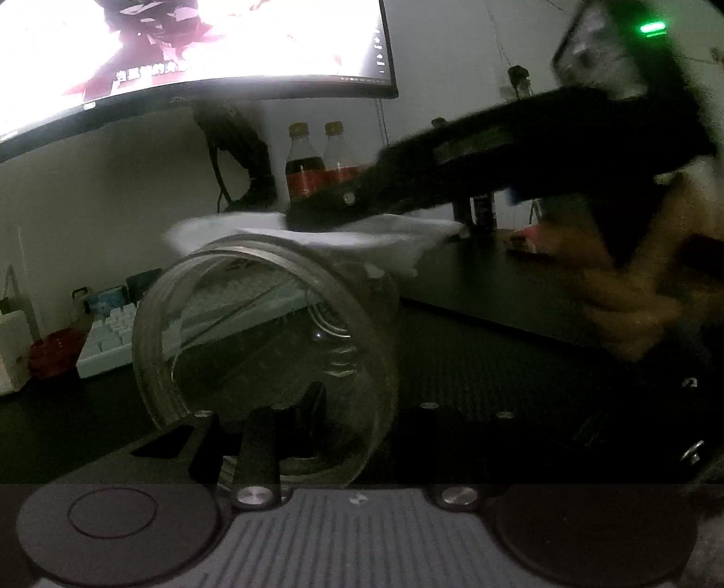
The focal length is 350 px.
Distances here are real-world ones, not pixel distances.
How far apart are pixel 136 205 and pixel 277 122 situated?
0.304 metres

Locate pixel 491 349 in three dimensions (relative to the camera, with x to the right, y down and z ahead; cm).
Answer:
(8.5, 3.6, 21.9)

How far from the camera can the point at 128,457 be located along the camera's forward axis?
0.065 meters

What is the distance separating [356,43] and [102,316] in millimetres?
488

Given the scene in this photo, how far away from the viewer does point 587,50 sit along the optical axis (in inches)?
4.14

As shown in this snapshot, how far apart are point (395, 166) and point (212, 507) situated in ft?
0.384

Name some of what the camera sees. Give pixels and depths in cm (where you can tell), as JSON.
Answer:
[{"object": "glass jar", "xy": [263, 361]}, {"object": "dark desk", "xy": [478, 361], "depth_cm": 20.7}]

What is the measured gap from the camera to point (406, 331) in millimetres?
271

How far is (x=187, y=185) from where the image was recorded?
543mm

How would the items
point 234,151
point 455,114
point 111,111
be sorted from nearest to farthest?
point 111,111 < point 234,151 < point 455,114

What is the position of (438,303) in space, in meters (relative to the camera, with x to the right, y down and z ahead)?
(0.070, 0.008, 0.319)

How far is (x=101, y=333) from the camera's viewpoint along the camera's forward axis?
0.970 ft

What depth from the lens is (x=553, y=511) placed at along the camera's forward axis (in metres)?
0.046

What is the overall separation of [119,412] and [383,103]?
0.781 meters

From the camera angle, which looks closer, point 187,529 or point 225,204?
point 187,529

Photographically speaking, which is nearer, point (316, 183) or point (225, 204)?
point (316, 183)

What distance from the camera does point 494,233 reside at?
0.735 metres

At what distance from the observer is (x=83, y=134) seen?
1.373 feet
